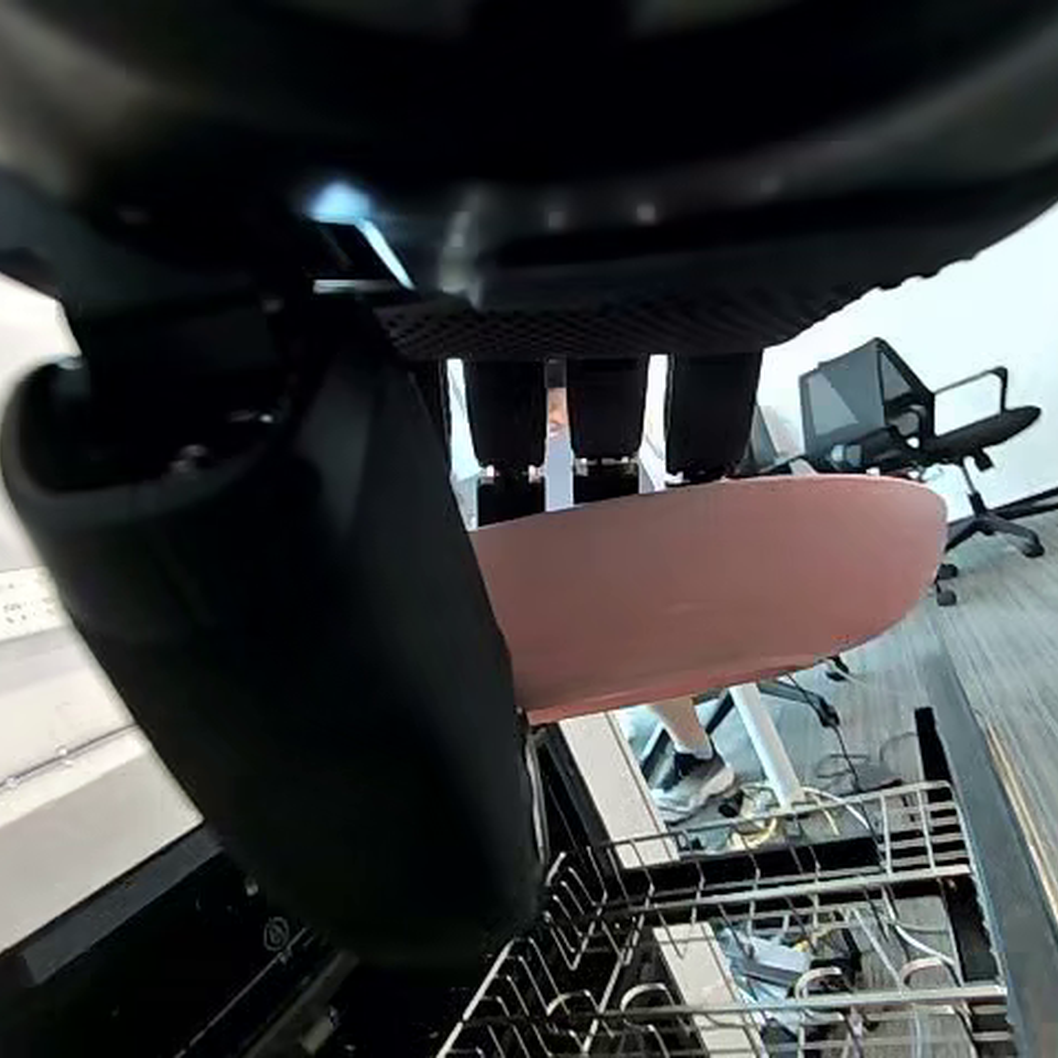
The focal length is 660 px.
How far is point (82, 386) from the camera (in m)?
0.050
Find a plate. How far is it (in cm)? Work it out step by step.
Location: (726, 585)
Opposite edges: (701, 487), (740, 684)
Span in pixels = √((740 − 701)² + (684 − 487)²) = 201 px
True span ≈ 3.1 cm
Distance from the camera = focal length × true span ÷ span in pixels = 660 × 3.1 ÷ 201 = 10.2 cm
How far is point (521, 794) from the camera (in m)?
0.078
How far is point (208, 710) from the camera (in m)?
0.053
